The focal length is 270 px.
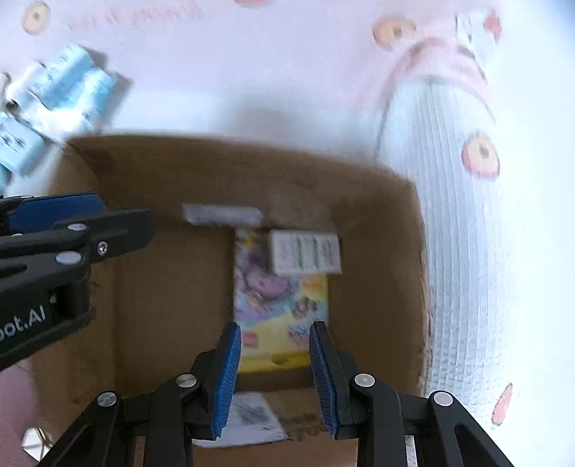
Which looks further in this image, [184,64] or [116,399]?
[184,64]

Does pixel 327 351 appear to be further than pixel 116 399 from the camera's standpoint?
Yes

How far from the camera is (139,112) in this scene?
0.311m

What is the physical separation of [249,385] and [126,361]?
0.150 meters

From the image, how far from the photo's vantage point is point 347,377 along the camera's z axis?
0.082 metres

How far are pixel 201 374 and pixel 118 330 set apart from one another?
0.814 feet

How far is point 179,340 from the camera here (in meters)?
0.271

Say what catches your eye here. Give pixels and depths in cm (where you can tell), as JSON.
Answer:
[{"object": "flat white packet", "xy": [221, 215], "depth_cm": 27.5}, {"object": "colourful yellow box", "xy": [280, 300]}, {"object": "small white barcoded box", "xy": [306, 252]}, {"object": "open cardboard box", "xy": [149, 296], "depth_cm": 27.1}]

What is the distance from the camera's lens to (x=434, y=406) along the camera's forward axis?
0.061 meters

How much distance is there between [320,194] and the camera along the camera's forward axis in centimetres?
24.9

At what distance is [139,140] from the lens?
0.158 meters

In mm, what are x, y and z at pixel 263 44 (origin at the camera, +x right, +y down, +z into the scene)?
(-32, -301, 347)

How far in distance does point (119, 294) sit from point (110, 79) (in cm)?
31.5

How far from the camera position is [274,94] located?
336mm

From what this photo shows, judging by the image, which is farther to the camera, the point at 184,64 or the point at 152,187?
the point at 184,64

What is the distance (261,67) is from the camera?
0.342 m

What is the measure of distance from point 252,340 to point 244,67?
377 millimetres

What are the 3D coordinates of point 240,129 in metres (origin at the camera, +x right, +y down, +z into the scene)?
(-0.058, -0.133, 0.321)
